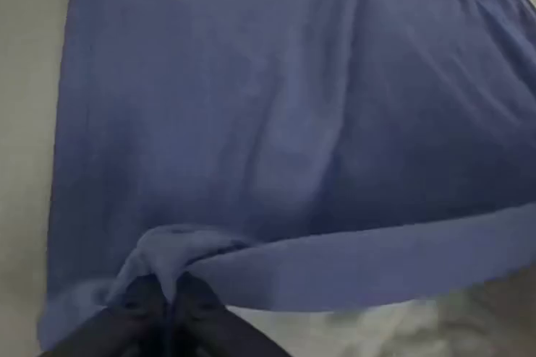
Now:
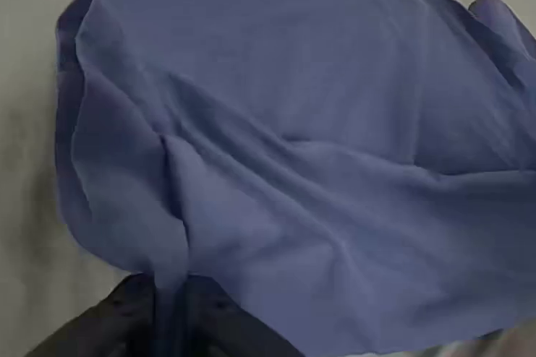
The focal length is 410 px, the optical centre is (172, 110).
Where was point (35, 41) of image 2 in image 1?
[46, 14]
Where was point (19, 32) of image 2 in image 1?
[32, 9]
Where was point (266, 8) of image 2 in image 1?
out of view
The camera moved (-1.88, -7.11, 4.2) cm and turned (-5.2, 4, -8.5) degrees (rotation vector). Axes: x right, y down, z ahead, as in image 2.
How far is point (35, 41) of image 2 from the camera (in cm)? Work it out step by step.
Match in image 1: (46, 14)
Lens distortion: too large to triangulate
Depth by eye ≈ 23.6 cm
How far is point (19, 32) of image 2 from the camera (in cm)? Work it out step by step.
Match in image 1: (32, 9)
Lens distortion: too large to triangulate
Depth by eye ≈ 23.6 cm
